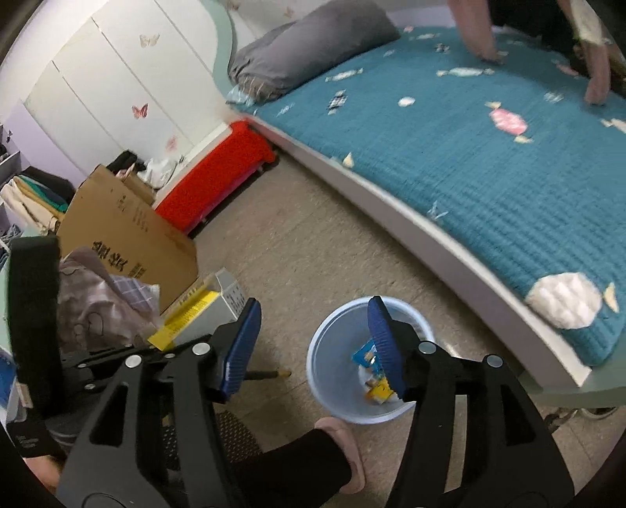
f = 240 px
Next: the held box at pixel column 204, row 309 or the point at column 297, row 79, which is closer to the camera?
The held box at pixel column 204, row 309.
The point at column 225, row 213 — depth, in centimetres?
About 145.7 centimetres.
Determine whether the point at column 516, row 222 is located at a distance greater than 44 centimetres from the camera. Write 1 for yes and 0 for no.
0
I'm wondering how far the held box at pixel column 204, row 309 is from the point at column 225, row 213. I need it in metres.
About 1.392 metres.
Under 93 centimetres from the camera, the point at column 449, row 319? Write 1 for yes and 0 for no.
1
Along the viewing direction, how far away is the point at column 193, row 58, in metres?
About 1.080 metres.
